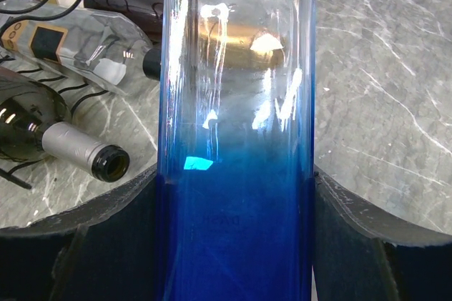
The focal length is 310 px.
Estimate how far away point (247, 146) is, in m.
0.11
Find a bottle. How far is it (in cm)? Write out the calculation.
Location: (9, 113)
Opposite edges: (24, 162), (54, 91)
Apparent size = √((54 - 24)² + (162 - 91)²) = 77 px
Actual size ≈ 6.6 cm
Depth = focal length · actual size / apparent size = 310 · 6.6 / 77 = 26.6 cm
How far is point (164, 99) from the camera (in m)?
0.12
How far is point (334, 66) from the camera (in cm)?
35.4
